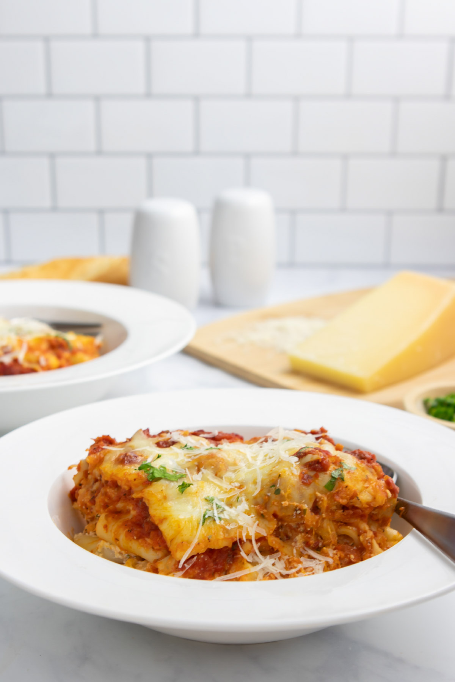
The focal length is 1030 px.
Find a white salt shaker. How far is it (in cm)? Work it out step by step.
Location: (243, 246)
Edges: (240, 305), (245, 187)
Span in the image = √((245 − 240)² + (305 − 187)²) = 118 px
True span ≈ 8.8 cm
Depth = focal length × true span ÷ span in the image = 1030 × 8.8 ÷ 118 = 76.8 cm
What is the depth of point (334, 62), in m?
0.887
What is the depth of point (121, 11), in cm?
87.0
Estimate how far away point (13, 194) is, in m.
0.925
